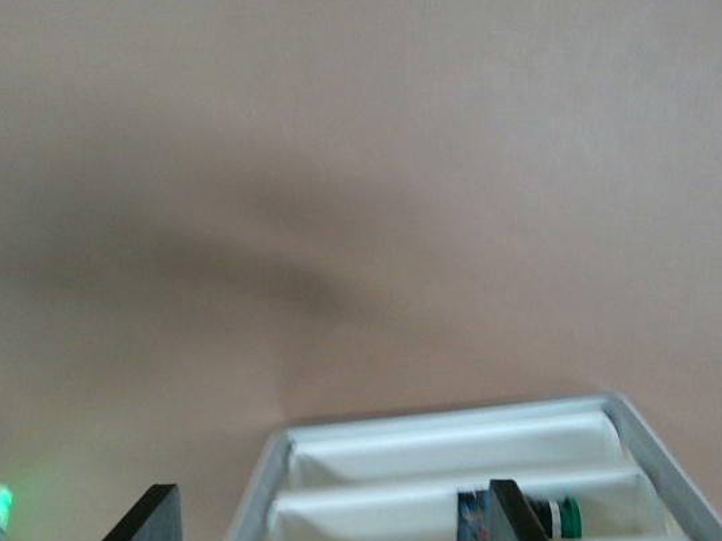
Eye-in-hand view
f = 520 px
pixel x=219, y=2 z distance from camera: 14 inches
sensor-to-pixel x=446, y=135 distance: 14 inches
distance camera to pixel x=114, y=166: 16 inches
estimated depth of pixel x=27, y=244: 17 inches
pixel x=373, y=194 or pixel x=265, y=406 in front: pixel x=373, y=194
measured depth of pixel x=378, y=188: 15 inches
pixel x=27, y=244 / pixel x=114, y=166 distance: 4 inches
